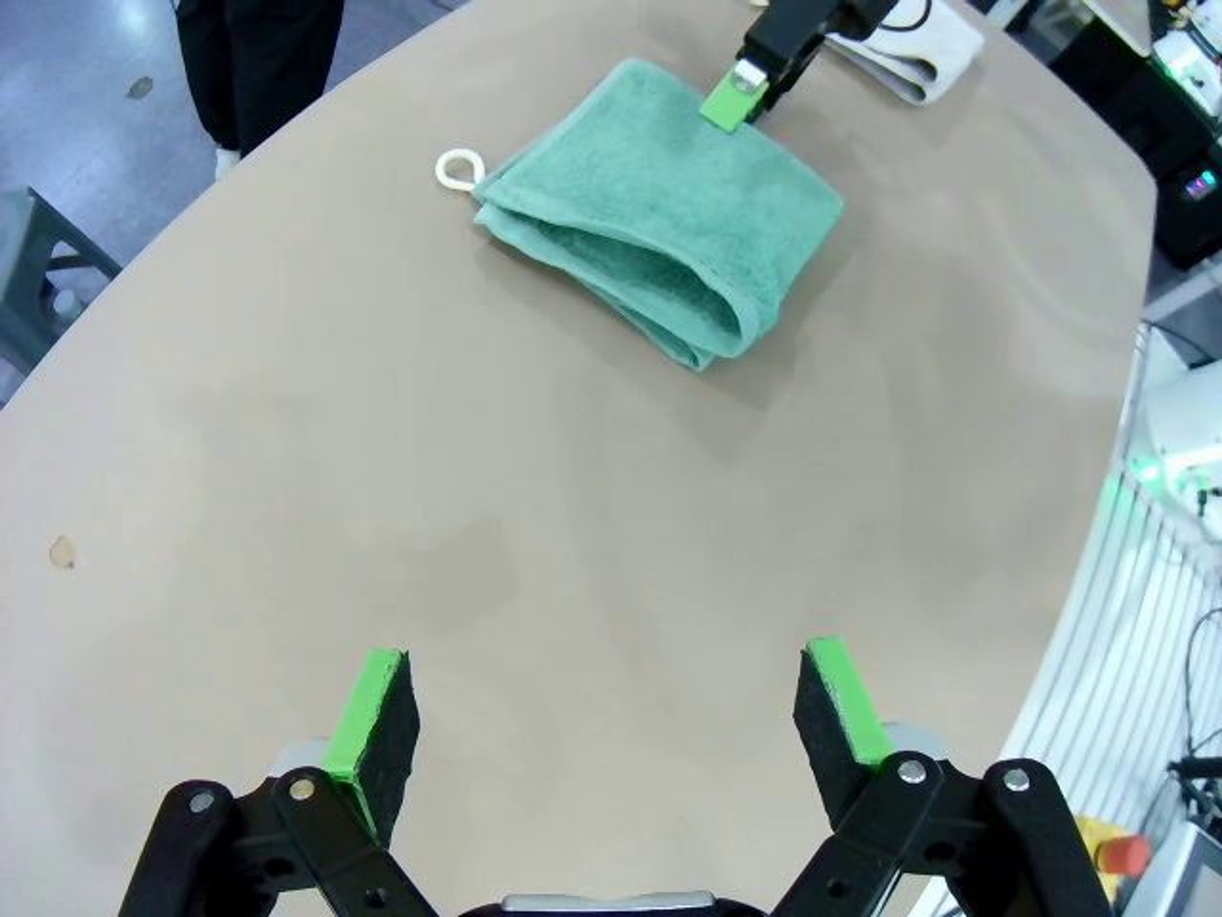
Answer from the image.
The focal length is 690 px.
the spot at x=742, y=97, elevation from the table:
8.6 centimetres
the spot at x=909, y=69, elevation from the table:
2.6 centimetres
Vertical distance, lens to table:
33.2 centimetres
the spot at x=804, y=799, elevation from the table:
0.0 centimetres
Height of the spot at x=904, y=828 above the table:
25.2 centimetres
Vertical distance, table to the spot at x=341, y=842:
23.7 centimetres
